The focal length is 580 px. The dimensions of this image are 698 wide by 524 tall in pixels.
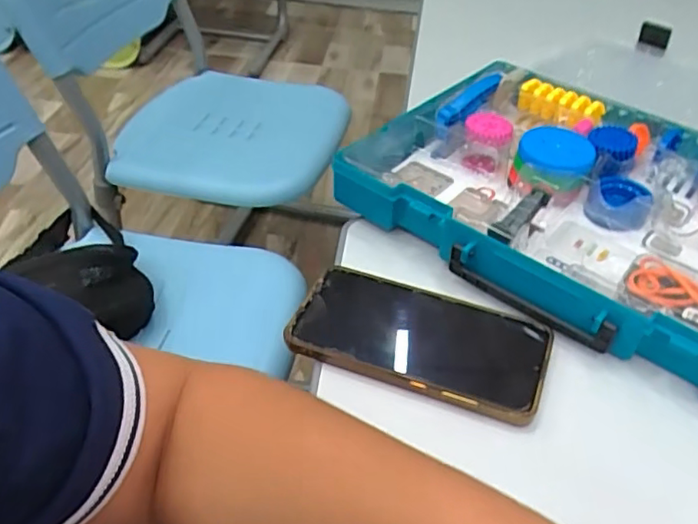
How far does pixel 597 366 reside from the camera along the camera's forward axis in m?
0.35

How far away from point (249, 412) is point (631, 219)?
31.3 cm

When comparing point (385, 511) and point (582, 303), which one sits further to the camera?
point (582, 303)

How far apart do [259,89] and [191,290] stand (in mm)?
517

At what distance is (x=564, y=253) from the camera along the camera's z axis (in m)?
0.42

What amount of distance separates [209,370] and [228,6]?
2.05 meters

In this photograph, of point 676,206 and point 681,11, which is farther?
point 681,11

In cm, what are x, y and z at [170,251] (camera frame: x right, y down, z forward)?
(-24.7, -1.4, 84.8)

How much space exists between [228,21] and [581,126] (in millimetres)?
1946

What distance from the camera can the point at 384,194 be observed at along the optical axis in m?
0.42

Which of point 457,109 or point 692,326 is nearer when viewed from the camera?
point 692,326

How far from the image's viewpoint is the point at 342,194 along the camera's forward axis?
46.0 cm

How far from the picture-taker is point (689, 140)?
46.3 cm

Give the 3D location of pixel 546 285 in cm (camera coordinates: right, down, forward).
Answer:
(12.6, 1.5, 36.1)

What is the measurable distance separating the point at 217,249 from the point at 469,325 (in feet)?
1.81

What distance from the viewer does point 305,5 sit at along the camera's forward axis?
208.4 cm

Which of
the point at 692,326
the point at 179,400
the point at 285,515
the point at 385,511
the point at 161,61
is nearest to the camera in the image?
the point at 385,511

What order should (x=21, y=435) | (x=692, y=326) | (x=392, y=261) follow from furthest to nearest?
(x=392, y=261) → (x=692, y=326) → (x=21, y=435)

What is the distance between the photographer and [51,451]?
0.727ft

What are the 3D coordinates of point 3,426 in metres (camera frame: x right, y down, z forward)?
(-0.114, 0.055, 0.206)

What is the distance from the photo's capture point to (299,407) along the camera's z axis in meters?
0.27

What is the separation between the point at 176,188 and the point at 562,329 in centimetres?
76.4

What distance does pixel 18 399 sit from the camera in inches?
8.40
